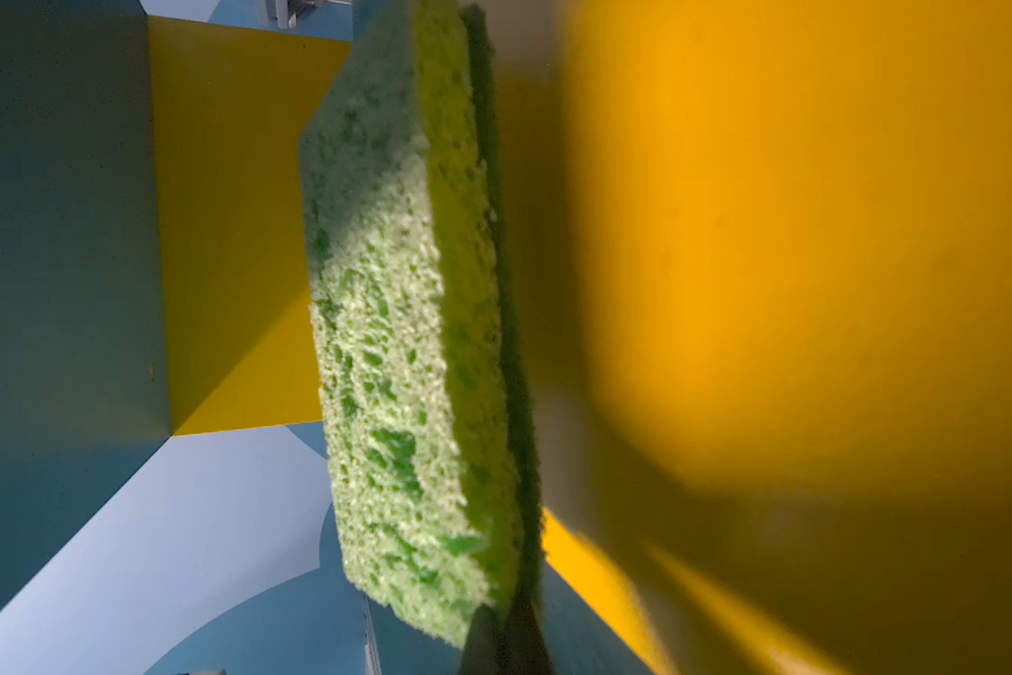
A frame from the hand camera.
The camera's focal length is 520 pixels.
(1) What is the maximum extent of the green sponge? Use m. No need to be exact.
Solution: 0.12
